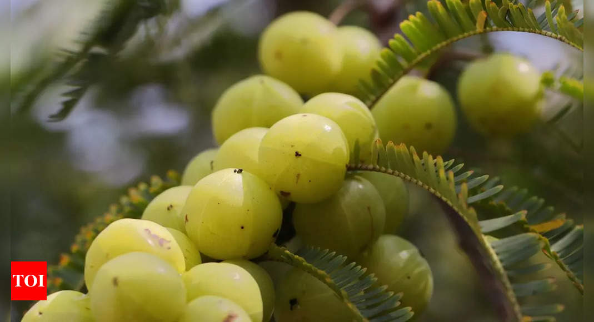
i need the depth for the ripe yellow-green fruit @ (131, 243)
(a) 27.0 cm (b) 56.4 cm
a
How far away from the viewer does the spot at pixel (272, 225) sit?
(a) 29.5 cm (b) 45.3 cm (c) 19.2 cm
a
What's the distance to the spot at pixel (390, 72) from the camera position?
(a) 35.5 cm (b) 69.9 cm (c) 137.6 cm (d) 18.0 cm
a
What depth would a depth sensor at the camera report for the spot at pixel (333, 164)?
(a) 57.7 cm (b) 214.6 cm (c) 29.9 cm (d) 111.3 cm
c
